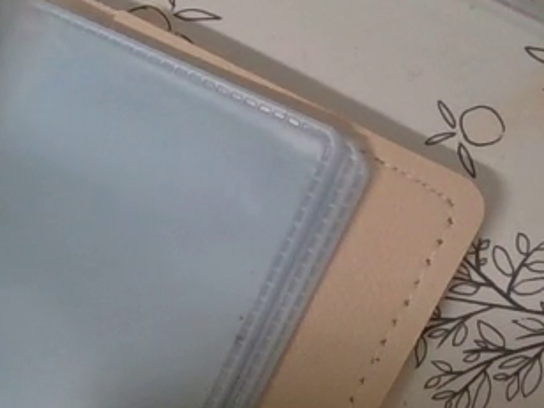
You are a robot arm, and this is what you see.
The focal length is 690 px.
How far is the spot at column 479, row 283 from me, looking through this camera? Reply in plain English.
The spot at column 479, row 283 appears at a camera distance of 0.092 metres.

The spot at column 83, row 265 and the spot at column 530, row 4: distance? Reply in plain English.
Measured point to point, the spot at column 83, row 265 and the spot at column 530, row 4 are 0.071 metres apart.

The spot at column 66, row 239: more than 0.07 metres from the lens or not? True or false?
True

What is the distance between the spot at column 64, row 143 and the spot at column 64, row 69, measured point to point? Reply in plain English.
Between the spot at column 64, row 143 and the spot at column 64, row 69, the distance is 0.011 metres.

The spot at column 64, row 69 — depth? Reply in plain English.
The range from the camera to the spot at column 64, row 69 is 0.100 metres.

Report the depth value at the spot at column 64, row 143. Reply in plain English.
The estimated depth of the spot at column 64, row 143 from the camera is 0.099 metres.

dist the spot at column 66, row 239 to the spot at column 75, row 267? Reply in plain English.
The straight-line distance between the spot at column 66, row 239 and the spot at column 75, row 267 is 0.004 metres.

Check whether the distance from the camera to the spot at column 530, row 4 is below 0.04 metres. True or false?
False

